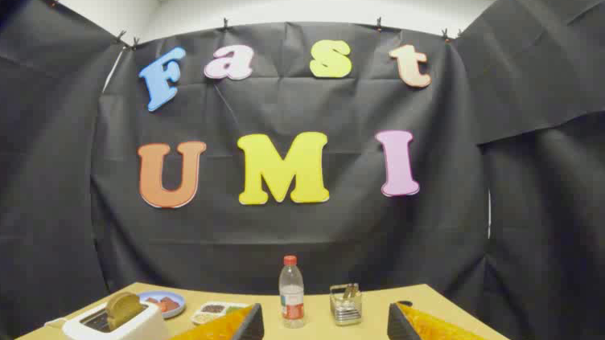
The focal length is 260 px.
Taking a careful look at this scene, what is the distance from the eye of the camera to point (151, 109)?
1.014 m

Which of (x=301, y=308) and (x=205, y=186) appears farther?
(x=205, y=186)

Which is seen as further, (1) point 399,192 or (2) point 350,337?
(1) point 399,192

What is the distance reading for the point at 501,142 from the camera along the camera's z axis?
845mm

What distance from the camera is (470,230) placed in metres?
0.893

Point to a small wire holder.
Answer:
[345,304]

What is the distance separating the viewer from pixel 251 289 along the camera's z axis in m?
0.912

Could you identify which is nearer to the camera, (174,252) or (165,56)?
(174,252)

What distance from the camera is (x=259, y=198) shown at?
1000mm

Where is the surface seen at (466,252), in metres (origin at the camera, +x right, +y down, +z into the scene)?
(0.683, 0.392, 0.879)

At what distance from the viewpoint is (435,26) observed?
112.5cm

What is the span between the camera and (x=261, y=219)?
3.230 feet

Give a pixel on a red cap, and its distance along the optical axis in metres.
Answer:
(290, 260), 0.596 metres

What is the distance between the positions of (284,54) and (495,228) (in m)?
1.283

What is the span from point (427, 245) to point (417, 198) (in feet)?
0.780

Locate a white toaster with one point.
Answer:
(109, 338)

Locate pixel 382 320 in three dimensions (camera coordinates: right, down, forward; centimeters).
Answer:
(20.9, 47.3, 57.3)

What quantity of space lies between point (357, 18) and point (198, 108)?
0.948 meters

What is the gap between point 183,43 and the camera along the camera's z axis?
1.085 metres

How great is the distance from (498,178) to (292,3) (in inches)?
56.63
